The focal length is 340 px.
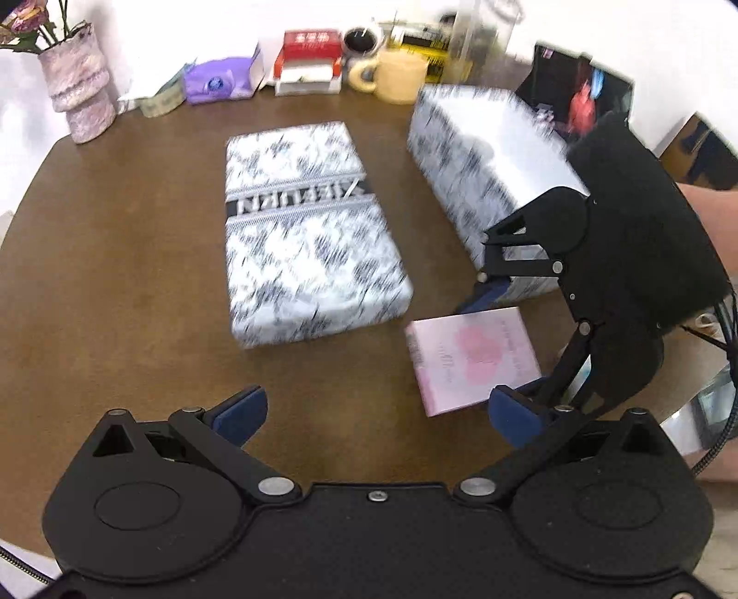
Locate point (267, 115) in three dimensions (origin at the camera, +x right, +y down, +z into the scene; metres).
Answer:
(-0.175, -0.297, 0.466)

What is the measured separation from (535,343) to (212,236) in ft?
1.187

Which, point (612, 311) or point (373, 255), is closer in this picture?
point (612, 311)

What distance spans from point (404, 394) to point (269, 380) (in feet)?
0.379

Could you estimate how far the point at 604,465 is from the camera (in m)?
0.057

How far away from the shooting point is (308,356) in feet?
0.960

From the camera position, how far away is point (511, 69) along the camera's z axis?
0.533 m

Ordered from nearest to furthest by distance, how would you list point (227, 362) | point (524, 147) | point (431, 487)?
1. point (431, 487)
2. point (227, 362)
3. point (524, 147)

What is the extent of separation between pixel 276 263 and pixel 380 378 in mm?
135

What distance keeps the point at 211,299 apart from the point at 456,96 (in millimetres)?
391

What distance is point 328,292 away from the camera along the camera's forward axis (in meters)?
0.283

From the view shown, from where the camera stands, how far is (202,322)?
295 millimetres

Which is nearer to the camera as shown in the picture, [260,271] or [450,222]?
[260,271]

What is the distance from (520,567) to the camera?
38mm

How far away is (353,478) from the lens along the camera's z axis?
0.814 ft

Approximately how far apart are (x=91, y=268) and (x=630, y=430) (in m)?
0.481

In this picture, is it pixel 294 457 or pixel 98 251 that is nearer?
pixel 294 457

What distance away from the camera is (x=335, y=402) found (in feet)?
0.908

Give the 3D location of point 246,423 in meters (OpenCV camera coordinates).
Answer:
(-0.048, 0.043, 0.113)

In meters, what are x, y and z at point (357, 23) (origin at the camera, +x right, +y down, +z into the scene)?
(-0.036, -0.501, 0.463)

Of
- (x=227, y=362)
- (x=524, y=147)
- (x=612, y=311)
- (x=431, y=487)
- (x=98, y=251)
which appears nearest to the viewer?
(x=431, y=487)

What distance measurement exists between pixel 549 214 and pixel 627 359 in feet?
0.316

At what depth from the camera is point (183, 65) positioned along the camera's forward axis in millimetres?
418
